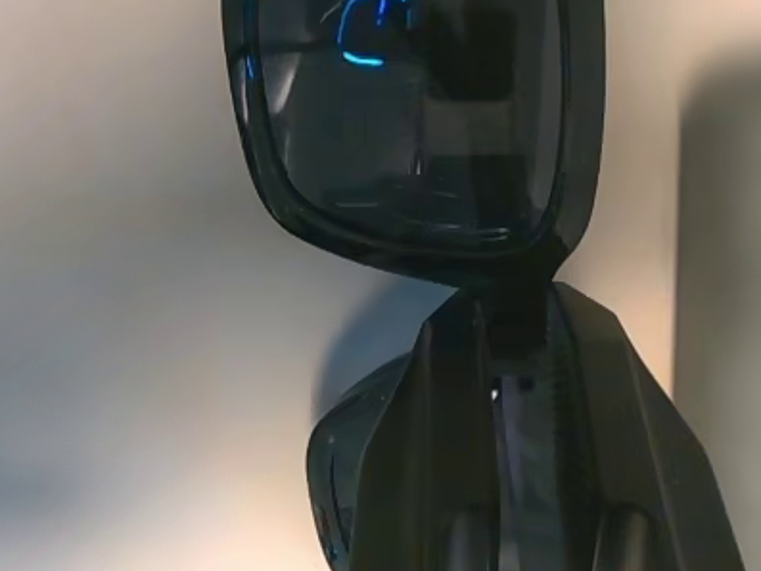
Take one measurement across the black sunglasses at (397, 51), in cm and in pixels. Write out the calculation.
Real span ≈ 5.8 cm
Edge pixels: (229, 69), (602, 31)
Span in pixels = √((602 - 229)² + (69 - 31)²) = 375 px
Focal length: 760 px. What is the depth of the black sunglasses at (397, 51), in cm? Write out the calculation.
Depth = focal length · real span / span in pixels = 760 · 5.8 / 375 = 11.8 cm
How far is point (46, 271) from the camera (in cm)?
13.7
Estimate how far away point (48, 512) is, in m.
0.14
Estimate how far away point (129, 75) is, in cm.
13.8
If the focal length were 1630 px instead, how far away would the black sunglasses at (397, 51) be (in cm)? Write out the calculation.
Depth = focal length · real span / span in pixels = 1630 · 5.8 / 375 = 25.2 cm
